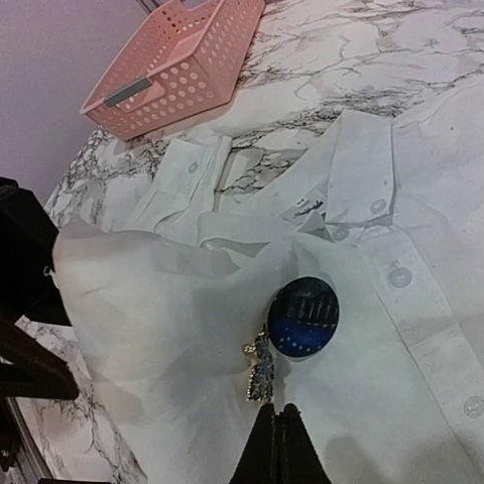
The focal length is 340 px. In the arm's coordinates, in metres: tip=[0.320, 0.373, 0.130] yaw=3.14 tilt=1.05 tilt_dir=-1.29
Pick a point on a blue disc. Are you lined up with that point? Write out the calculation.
Blue disc: at (305, 310)
Where the gripper would land if lowered vertically: (356, 418)
Offset right in the picture: about -0.020 m
Offset up in the picture: about 0.063 m
Picture right, in the arm's axes = (cos(yaw), sin(yaw)) = (cos(3.14), sin(3.14)) = (-1.000, 0.002)
Picture up, in the arm's axes = (-sin(yaw), cos(yaw)) = (-0.002, -1.000)
Move = offset right * picture right + offset up * picture up = -0.020 * (-1.000, 0.002) + 0.063 * (-0.002, -1.000) = (0.020, -0.063) m
New position = tip + move = (0.320, 0.373) + (0.020, -0.063) = (0.340, 0.310) m
Length of the move = sqrt(0.020^2 + (-0.063)^2) = 0.066 m
Lined up (within 0.02 m)? 0.066 >= 0.02, so no
